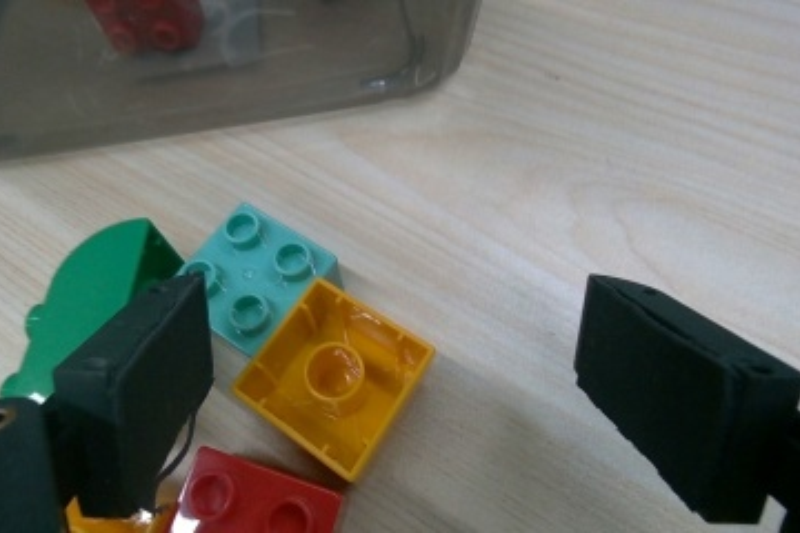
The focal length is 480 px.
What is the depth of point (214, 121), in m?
0.16
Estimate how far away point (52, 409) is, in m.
0.06
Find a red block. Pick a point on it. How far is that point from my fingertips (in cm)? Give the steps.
Where the fingertips would meet: at (388, 303), depth: about 11.2 cm
Red block: at (145, 25), depth: about 16.9 cm
Forward = object depth - fingertip depth = 16.9 - 11.2 = 5.7 cm
Right of the fingertips: about -8.1 cm
Down from the fingertips: about -9.4 cm
Distance = sqrt(forward^2 + right^2 + down^2) = sqrt(5.7^2 + (-8.1)^2 + (-9.4)^2) = 13.7 cm
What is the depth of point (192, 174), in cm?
15.8
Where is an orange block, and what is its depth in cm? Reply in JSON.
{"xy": [330, 378], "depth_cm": 10.7}
